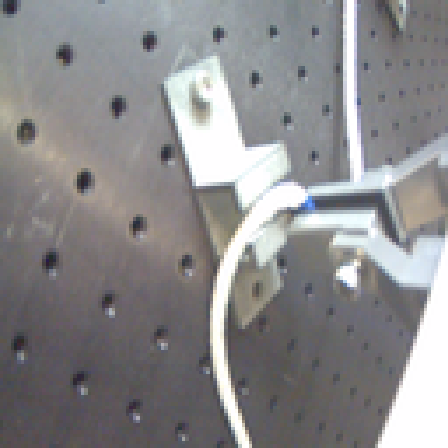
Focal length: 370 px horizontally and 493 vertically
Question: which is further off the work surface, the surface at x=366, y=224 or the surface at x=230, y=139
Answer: It's the surface at x=366, y=224.

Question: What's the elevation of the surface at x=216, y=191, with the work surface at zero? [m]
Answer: It's 0.015 m up.

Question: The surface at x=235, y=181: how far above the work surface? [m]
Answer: Its height is 0.028 m.

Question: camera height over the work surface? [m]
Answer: It's 0.129 m up.

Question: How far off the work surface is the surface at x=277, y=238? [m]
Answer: Its height is 0.028 m.

